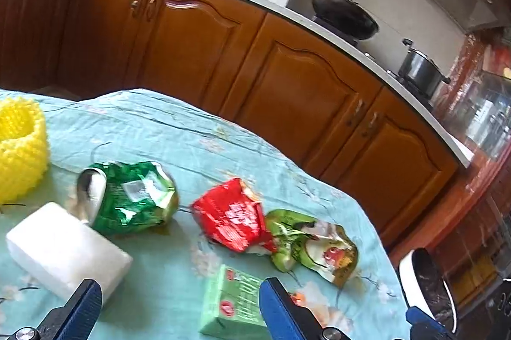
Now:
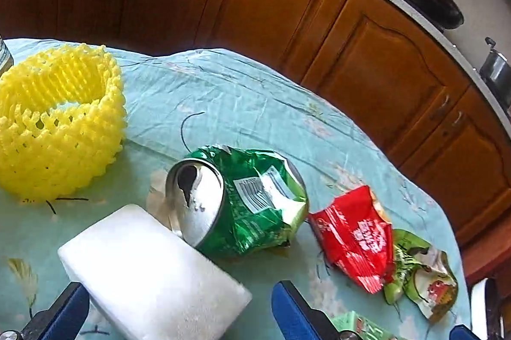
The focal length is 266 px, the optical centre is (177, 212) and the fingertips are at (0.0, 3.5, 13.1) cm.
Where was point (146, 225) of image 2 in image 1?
[62, 216]
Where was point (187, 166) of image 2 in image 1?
[87, 175]
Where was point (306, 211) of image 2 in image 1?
[177, 199]
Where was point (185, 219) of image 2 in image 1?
[89, 212]
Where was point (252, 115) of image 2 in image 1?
[150, 140]
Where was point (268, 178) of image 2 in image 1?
[148, 180]
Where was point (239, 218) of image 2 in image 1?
[120, 205]
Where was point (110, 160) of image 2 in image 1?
[39, 177]
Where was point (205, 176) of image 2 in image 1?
[95, 178]
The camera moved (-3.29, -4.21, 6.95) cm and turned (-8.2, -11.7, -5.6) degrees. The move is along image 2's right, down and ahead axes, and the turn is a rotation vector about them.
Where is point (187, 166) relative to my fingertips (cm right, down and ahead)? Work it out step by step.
In image 1: (87, 175)
Lens distortion: too large to triangulate
Depth: about 14.6 cm
Right of the camera = (x - centre x) * depth / focal length = (187 - 177) * 14.6 / 266 = 0.5 cm
Down from the camera = (y - centre y) * depth / focal length = (166 - 212) * 14.6 / 266 = -2.5 cm
From the fingertips = (right, down, depth) - fingertips = (0.5, -2.5, 14.6) - (0.0, 3.5, 13.1) = (0.5, -6.0, 1.5) cm
Between the fingers? no
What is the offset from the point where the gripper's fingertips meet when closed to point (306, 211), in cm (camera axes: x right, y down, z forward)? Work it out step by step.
In image 1: (177, 199)
Lens distortion: too large to triangulate
Depth: about 15.6 cm
Right of the camera: about 8.3 cm
Down from the camera: about -0.1 cm
From the fingertips = (right, down, depth) - fingertips = (8.3, -0.1, 15.6) - (0.0, 3.5, 13.1) = (8.3, -3.6, 2.5) cm
Between the fingers? no
